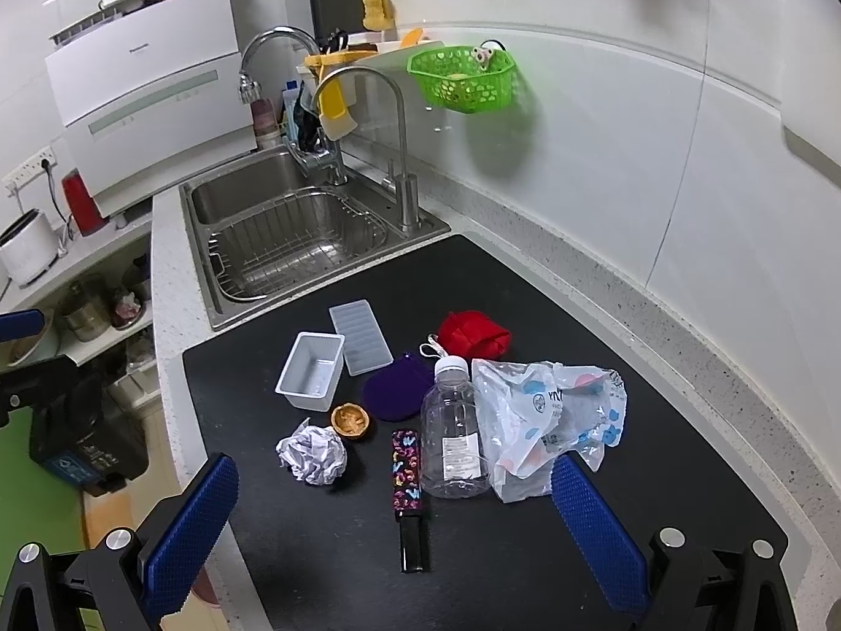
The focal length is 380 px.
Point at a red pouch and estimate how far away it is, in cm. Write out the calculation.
Location: (476, 334)
Opposite edges: (440, 323), (508, 349)
Apparent span = sqrt((508 - 440)^2 + (349 - 323)^2) = 73 px
True span: about 7.5 cm
Depth = focal length * true span / apparent span = 380 * 7.5 / 73 = 39.0 cm
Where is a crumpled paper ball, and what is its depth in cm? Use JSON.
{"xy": [313, 451], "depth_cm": 29.3}
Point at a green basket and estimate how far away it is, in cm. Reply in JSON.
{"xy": [466, 81], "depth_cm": 34.9}
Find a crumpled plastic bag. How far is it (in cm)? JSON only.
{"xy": [546, 422], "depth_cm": 28.2}
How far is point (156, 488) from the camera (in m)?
1.159
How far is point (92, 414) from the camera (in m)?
0.961
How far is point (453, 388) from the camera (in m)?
0.351
